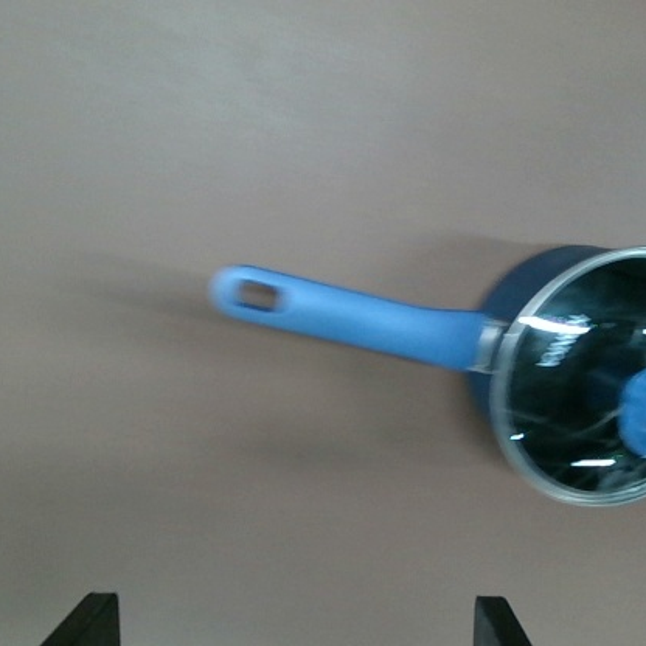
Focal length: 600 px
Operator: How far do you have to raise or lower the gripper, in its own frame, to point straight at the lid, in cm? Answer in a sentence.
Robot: The gripper-frame vertical offset from the gripper line to the lid comes out to 5.4 cm up.
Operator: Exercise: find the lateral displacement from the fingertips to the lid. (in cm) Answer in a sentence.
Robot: Lining my fingers up with the lid takes a sideways move of 18.0 cm to the right.
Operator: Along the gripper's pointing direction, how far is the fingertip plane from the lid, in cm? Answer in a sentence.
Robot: The along-axis distance from the fingertips to the lid works out to 19.7 cm.
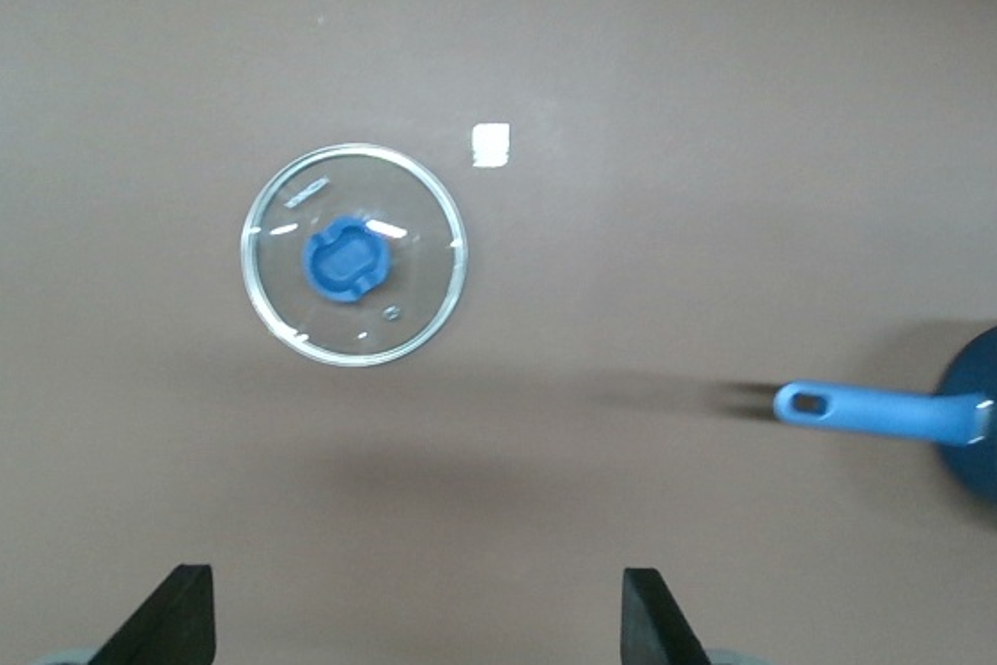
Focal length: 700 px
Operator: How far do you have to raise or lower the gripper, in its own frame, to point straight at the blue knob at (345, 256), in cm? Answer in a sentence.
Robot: The gripper-frame vertical offset from the gripper line to the blue knob at (345, 256) comes out to 7.7 cm up.
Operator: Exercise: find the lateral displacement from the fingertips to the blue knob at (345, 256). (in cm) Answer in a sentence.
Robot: Lining my fingers up with the blue knob at (345, 256) takes a sideways move of 7.5 cm to the left.
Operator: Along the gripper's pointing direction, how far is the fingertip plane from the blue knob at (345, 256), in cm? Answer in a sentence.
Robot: The along-axis distance from the fingertips to the blue knob at (345, 256) works out to 34.0 cm.
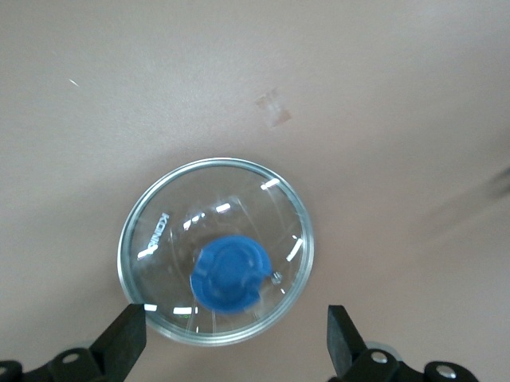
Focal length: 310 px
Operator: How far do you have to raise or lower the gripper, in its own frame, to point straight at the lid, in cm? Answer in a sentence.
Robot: The gripper-frame vertical offset from the gripper line to the lid comes out to 2.0 cm up.
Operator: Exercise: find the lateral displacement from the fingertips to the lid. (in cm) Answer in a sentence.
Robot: Lining my fingers up with the lid takes a sideways move of 2.0 cm to the left.
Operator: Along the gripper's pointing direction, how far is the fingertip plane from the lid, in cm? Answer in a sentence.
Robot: The along-axis distance from the fingertips to the lid works out to 6.7 cm.
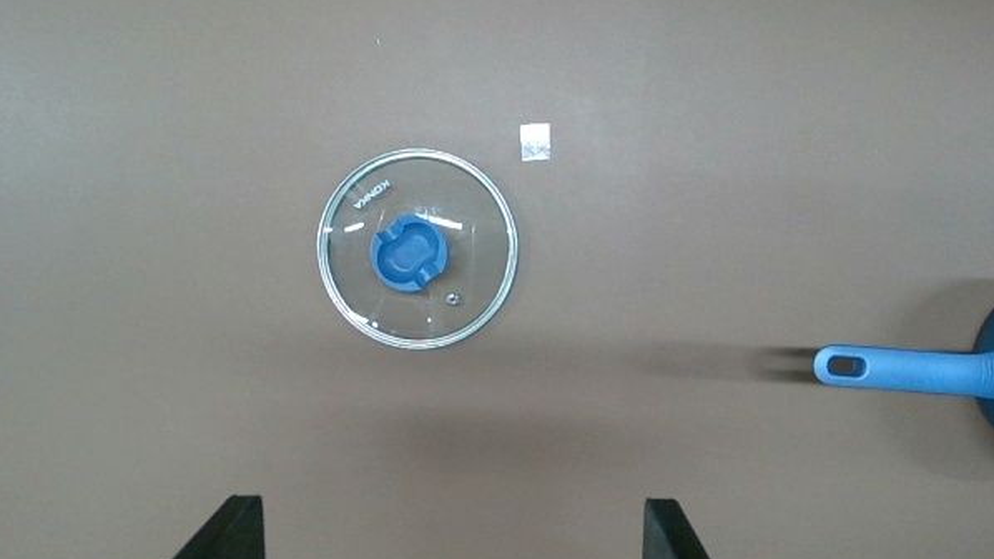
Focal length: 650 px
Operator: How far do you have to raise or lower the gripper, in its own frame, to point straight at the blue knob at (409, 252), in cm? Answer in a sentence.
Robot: The gripper-frame vertical offset from the gripper line to the blue knob at (409, 252) comes out to 4.3 cm up.
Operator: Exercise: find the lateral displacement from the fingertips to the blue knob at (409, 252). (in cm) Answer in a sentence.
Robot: Lining my fingers up with the blue knob at (409, 252) takes a sideways move of 6.0 cm to the left.
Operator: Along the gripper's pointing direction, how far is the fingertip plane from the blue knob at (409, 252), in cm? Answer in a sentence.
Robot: The along-axis distance from the fingertips to the blue knob at (409, 252) works out to 35.2 cm.
